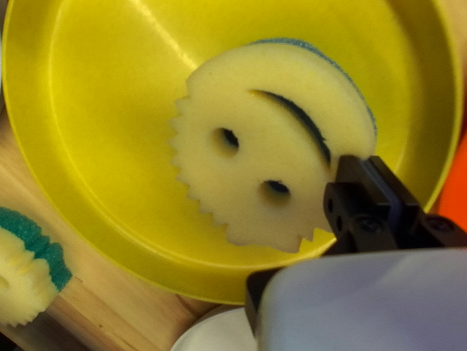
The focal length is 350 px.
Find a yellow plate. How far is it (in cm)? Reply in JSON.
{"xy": [104, 122], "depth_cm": 22.6}
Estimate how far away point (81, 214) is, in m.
0.249
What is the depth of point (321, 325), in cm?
6.6
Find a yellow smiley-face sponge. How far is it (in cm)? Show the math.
Pixel: (259, 146)
Endpoints: (199, 206), (344, 72)
Span in the image = sqrt((344 - 199)^2 + (206 - 72)^2) = 197 px
Actual span ≈ 9.8 cm
Distance from the camera = focal length * actual span / span in the image = 350 * 9.8 / 197 = 17.4 cm
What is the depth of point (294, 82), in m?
0.138
